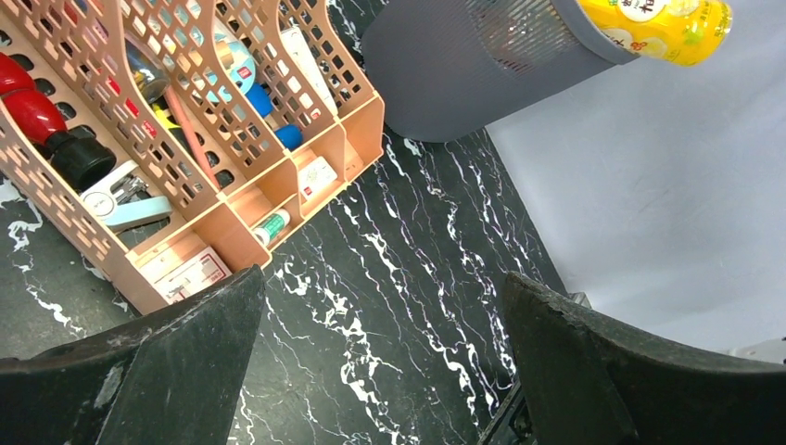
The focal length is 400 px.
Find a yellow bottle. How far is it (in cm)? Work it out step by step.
Location: (669, 30)
Opposite edges: (603, 32), (728, 32)
Span in pixels = 728 - 603 = 125 px
Physical span ~ 12.3 cm
Depth = focal length * physical span / span in pixels = 400 * 12.3 / 125 = 39.4 cm
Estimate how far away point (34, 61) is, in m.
0.333
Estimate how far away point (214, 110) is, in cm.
39.3
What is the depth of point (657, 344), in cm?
7.9
